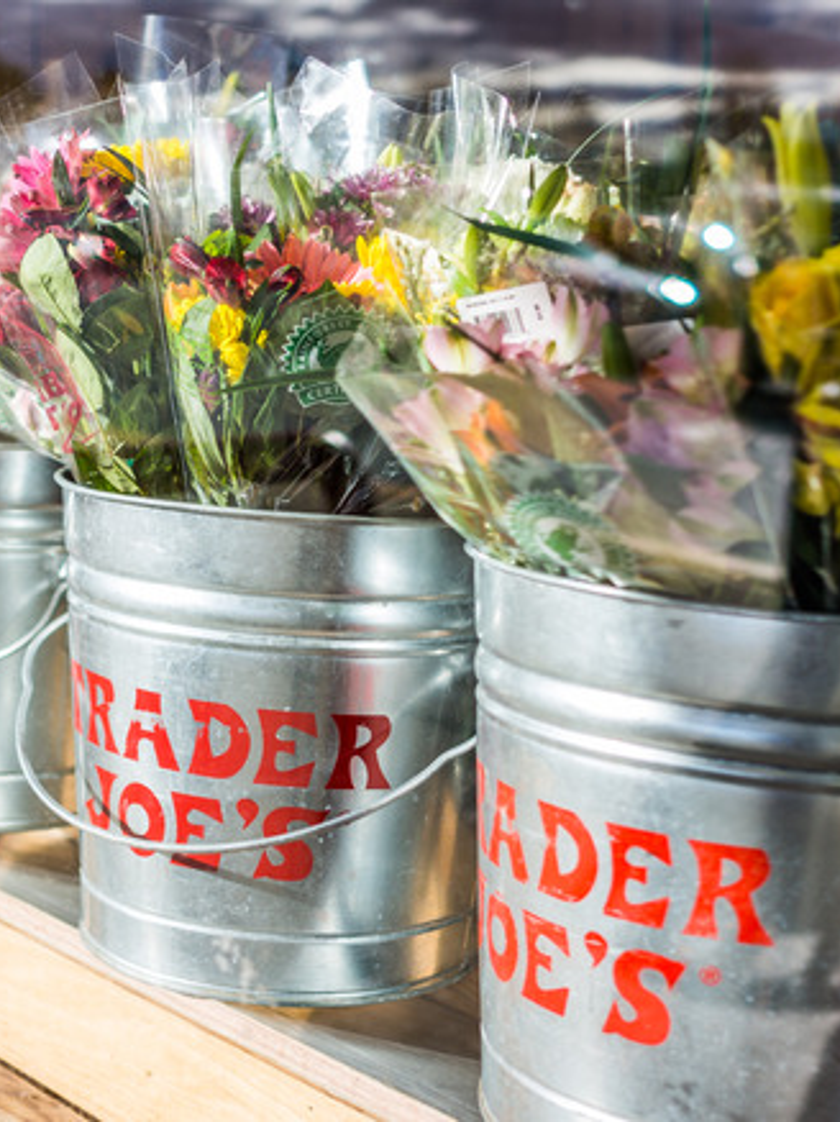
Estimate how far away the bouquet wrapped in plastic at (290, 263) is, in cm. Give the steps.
Opposite edges: (310, 63), (333, 514)
Actual size ≈ 26.7 cm
Size in pixels = √((333 − 310)² + (514 − 63)²) = 452 px
Focal length ≈ 1580 px
Distance = focal length × actual size ÷ size in pixels = 1580 × 26.7 ÷ 452 = 93.3 cm
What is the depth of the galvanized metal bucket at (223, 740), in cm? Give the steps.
Opposite edges: (249, 511), (249, 1002)
Actual size ≈ 29.4 cm
Size in pixels = 1002 − 511 = 491 px
Distance = focal length × actual size ÷ size in pixels = 1580 × 29.4 ÷ 491 = 94.6 cm
